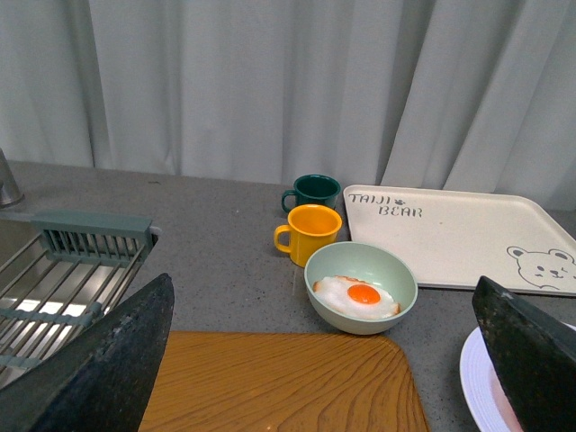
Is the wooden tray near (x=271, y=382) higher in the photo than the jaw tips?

Nope

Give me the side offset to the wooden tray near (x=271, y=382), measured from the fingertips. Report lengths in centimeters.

Left 2.6 centimeters

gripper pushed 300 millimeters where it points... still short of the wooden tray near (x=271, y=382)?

Nope

